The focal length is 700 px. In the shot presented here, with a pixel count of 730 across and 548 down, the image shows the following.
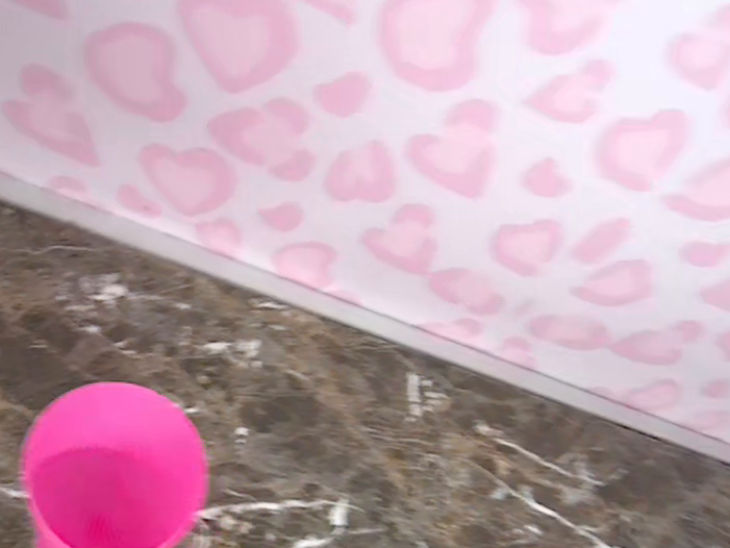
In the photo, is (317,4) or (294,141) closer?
(317,4)

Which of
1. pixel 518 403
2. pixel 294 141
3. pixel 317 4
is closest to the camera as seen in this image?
pixel 317 4

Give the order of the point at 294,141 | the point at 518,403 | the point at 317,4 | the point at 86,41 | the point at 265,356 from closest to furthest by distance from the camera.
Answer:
the point at 317,4
the point at 86,41
the point at 294,141
the point at 265,356
the point at 518,403

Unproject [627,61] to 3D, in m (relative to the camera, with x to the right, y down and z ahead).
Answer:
(0.153, -0.112, 0.448)

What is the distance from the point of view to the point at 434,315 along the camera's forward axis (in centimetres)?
65.0

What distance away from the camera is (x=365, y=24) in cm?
44.4

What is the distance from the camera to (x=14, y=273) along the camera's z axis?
511mm

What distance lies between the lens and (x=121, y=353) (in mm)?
515

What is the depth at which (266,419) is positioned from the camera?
0.538 metres

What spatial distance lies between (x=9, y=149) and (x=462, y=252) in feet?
1.185

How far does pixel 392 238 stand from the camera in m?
0.581

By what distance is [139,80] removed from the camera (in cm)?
48.9

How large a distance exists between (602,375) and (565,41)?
14.10 inches

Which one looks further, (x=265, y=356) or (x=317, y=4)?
(x=265, y=356)

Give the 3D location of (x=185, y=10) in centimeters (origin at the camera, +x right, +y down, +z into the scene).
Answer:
(-10.9, -14.4, 44.7)

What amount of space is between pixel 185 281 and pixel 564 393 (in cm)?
37.4

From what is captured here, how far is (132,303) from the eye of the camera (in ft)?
1.767

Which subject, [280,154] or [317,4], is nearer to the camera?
[317,4]

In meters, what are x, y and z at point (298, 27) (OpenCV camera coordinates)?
(-0.042, -0.134, 0.449)

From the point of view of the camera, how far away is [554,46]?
44.5 centimetres

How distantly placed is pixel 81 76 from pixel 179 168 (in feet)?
0.292

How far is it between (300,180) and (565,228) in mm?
205

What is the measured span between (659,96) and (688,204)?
97 mm
